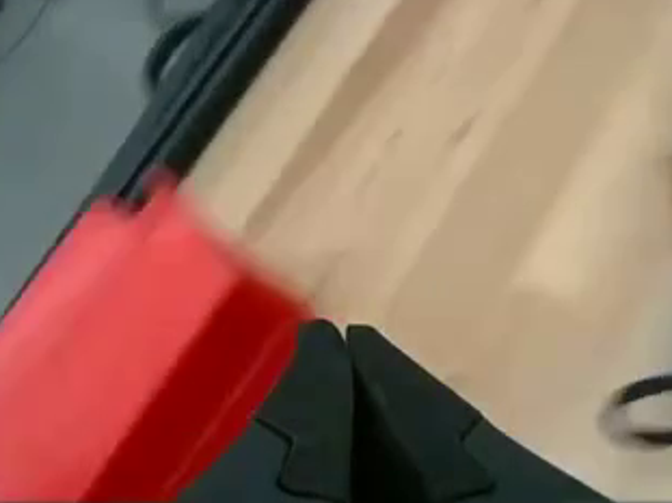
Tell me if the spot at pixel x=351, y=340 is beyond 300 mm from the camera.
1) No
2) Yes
1)
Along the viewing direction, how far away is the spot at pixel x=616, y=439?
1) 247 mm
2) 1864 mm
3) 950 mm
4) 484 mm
1)
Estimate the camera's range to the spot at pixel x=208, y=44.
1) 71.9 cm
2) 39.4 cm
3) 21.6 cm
2)
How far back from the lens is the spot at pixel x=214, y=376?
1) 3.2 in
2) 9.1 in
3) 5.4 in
2)
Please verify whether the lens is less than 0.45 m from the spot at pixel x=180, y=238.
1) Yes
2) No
1)
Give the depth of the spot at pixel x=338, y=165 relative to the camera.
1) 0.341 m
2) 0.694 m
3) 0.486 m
1)
